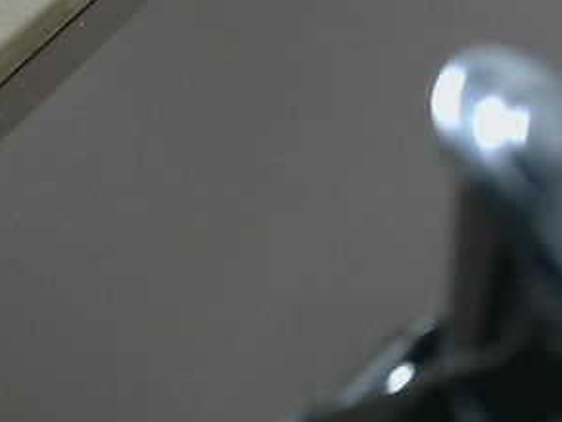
The camera depth at the spot at column 545, row 338 is 5.7 inches.
The spot at column 14, row 275 has a depth from the camera of 12.5 inches.
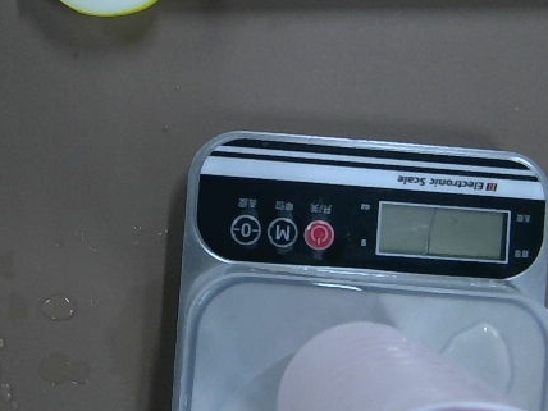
The camera depth at the spot at column 464, row 204 is 9.6 inches.
The spot at column 119, row 12 has a depth from the camera of 8.8 inches.
